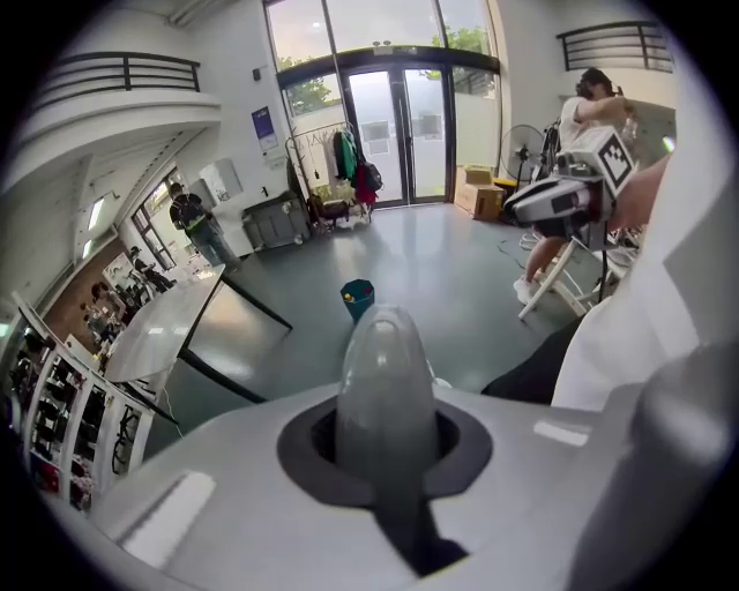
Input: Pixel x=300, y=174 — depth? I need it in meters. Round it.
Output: 2.3 m
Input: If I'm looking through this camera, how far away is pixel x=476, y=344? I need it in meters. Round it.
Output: 1.0 m
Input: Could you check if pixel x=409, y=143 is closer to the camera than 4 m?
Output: yes
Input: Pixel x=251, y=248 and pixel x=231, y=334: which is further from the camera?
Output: pixel x=251, y=248
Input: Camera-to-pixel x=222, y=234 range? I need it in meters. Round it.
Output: 2.5 m
